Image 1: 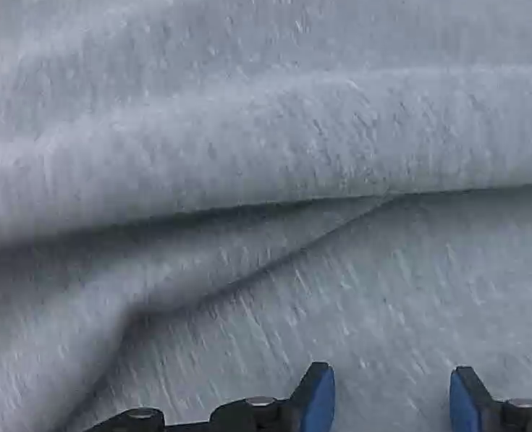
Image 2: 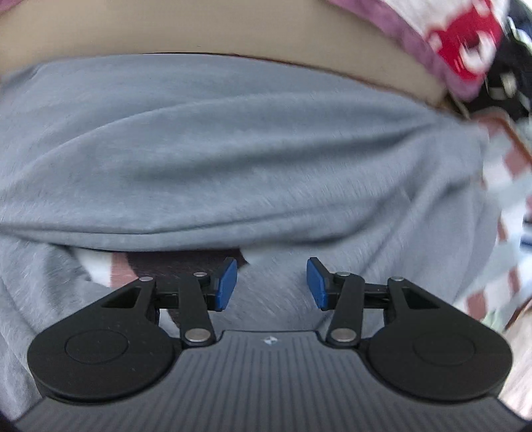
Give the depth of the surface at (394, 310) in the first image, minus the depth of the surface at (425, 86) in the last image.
-0.273 m
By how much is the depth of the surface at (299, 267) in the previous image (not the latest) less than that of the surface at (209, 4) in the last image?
0.104 m
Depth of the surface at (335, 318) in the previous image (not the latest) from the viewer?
0.154 m
